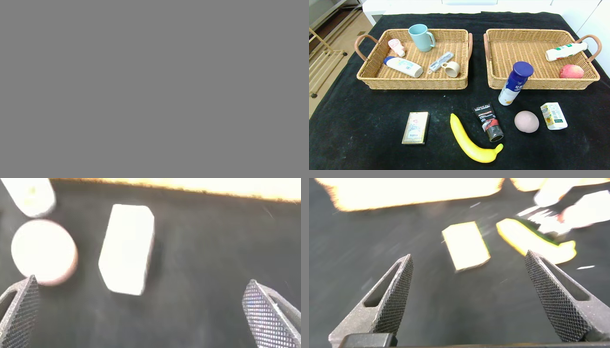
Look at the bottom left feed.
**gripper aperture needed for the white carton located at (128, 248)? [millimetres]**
51 millimetres wide.

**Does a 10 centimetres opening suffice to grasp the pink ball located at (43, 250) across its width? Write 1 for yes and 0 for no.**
1

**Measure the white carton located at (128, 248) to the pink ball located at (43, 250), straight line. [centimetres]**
About 8.8 centimetres.

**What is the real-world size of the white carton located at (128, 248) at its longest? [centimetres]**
Around 9.6 centimetres long.

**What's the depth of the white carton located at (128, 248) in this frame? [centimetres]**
Depth: 28.5 centimetres.

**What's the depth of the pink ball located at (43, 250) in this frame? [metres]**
The pink ball located at (43, 250) sits about 0.295 metres away.

